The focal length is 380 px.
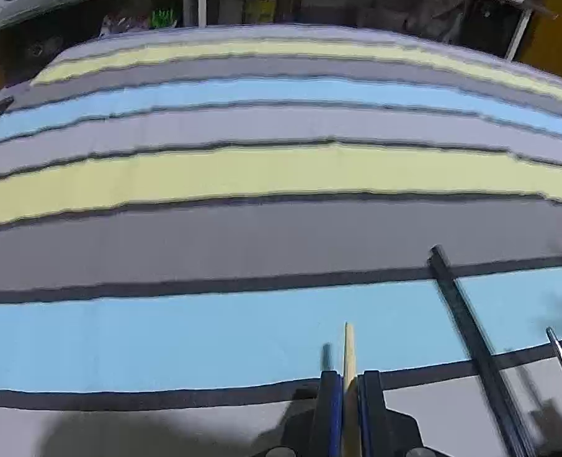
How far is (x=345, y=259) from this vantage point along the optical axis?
0.183 meters

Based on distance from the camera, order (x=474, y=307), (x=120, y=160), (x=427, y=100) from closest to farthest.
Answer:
(x=474, y=307) → (x=120, y=160) → (x=427, y=100)

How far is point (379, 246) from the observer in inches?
7.47

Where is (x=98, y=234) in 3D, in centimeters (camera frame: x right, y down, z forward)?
(-10.0, 0.0, 19.3)

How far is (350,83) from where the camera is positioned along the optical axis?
1.032ft

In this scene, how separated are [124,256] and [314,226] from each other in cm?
9.9

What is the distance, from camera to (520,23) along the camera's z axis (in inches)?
40.47

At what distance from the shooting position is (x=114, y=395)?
0.444ft

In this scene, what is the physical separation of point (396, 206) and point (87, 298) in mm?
171

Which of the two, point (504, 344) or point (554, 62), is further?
point (554, 62)

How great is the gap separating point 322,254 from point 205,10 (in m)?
1.053

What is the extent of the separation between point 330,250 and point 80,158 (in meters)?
0.185

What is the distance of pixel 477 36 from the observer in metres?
1.273

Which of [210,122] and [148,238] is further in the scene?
[210,122]

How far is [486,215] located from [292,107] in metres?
0.160

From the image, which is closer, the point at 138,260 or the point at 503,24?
the point at 138,260

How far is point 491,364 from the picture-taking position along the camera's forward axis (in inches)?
5.62

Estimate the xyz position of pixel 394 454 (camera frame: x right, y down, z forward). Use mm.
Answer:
(22, 47, 67)

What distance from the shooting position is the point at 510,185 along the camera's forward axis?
0.232 m

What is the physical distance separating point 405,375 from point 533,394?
0.210 feet

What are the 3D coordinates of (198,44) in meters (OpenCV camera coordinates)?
(-0.096, -0.200, 0.376)

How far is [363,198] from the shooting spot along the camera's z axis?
21.3cm

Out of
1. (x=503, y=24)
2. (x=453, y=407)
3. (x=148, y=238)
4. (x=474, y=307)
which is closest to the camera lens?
(x=453, y=407)
